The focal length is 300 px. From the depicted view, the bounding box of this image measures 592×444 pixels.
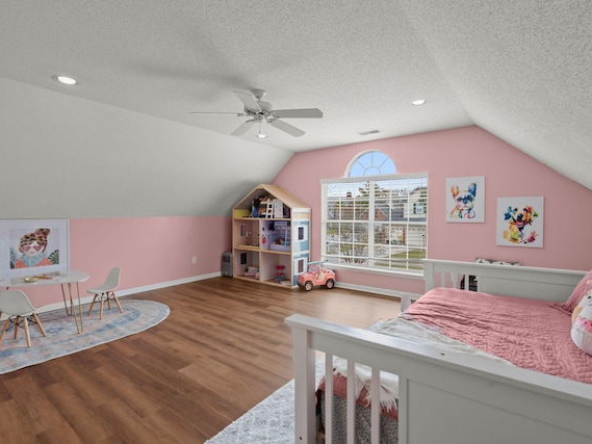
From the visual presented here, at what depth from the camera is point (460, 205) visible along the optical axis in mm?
3915

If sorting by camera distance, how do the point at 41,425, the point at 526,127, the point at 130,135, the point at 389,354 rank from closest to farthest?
the point at 389,354 → the point at 41,425 → the point at 526,127 → the point at 130,135

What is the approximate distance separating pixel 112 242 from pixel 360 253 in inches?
148

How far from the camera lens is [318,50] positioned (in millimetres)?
1978

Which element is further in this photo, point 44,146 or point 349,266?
point 349,266

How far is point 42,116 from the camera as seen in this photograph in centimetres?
280

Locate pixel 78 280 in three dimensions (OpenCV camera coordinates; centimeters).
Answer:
(-227, 61, 315)

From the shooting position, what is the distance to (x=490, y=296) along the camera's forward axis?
2.44m

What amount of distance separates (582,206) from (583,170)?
110 centimetres

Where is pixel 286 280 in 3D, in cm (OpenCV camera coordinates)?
(-17, 104, 540)

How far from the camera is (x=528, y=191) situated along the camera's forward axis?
3484mm

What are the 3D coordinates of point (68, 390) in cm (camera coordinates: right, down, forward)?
(-160, 118, 211)

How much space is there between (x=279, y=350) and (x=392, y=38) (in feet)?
8.30

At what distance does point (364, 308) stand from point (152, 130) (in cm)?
337

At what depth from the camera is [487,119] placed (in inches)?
112

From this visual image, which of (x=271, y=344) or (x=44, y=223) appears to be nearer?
(x=271, y=344)

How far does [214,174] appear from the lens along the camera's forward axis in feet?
15.6

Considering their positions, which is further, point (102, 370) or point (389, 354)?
point (102, 370)

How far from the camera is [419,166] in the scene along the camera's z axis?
420 cm

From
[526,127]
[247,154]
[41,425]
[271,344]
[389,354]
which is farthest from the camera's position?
[247,154]

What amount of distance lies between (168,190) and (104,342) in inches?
90.8

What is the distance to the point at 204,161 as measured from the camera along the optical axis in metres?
4.40

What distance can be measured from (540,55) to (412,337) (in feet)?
4.46
